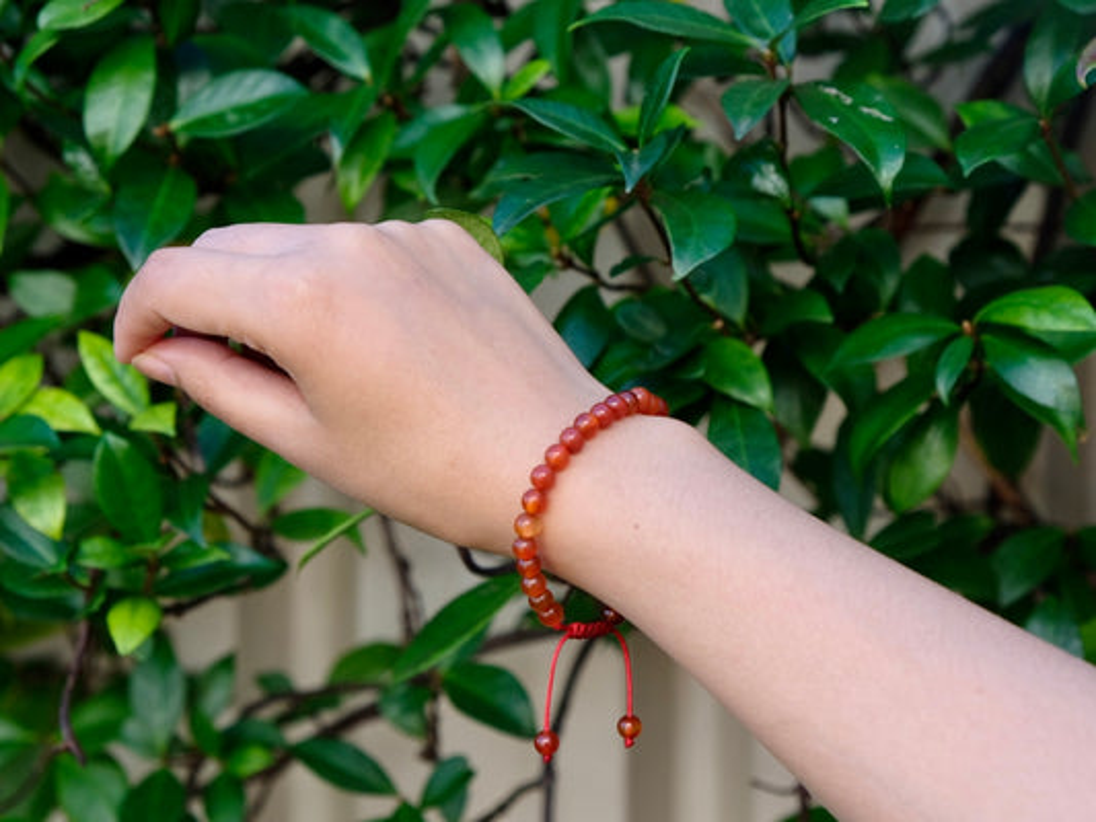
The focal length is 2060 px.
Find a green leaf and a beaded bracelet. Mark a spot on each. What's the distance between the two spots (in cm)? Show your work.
Green leaf: pixel (237, 103), depth ≈ 60.3 cm
Beaded bracelet: pixel (533, 562), depth ≈ 47.6 cm
Difference in the image plane ≈ 15.3 cm
Depth difference = 60.3 - 47.6 = 12.7 cm
Straight-line distance = √(difference in the image plane² + depth difference²) = √(15.3² + 12.7²) = 19.9 cm
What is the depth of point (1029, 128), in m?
0.57
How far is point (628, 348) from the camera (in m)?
0.58
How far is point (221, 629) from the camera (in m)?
0.82
